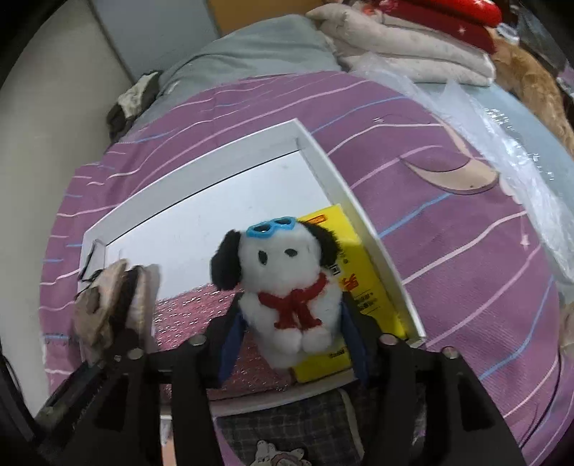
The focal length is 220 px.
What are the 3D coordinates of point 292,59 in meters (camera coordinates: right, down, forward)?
(0.002, -0.439, 0.400)

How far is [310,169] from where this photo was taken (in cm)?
18.6

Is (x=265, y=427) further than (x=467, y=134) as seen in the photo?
No

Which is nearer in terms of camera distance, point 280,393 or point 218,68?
point 280,393

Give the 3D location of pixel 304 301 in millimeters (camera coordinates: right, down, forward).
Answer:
(6, 27, 94)

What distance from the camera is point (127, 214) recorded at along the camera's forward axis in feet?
0.592

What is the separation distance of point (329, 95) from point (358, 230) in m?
0.161

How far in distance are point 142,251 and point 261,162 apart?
5.78 inches

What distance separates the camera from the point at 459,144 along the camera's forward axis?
155mm

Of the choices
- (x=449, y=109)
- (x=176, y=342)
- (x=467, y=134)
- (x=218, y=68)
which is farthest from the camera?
(x=218, y=68)

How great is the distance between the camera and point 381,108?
0.174 metres

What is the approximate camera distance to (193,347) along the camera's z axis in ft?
0.238

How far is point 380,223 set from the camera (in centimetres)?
14.5

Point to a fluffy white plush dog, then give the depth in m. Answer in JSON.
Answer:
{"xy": [287, 283], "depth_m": 0.097}

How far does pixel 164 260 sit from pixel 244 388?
0.429 ft

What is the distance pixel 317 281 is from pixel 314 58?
556mm

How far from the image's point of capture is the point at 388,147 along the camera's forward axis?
0.508 feet

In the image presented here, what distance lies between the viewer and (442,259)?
11.7 centimetres

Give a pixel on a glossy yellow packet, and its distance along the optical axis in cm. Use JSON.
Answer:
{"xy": [354, 280], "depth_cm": 11.9}
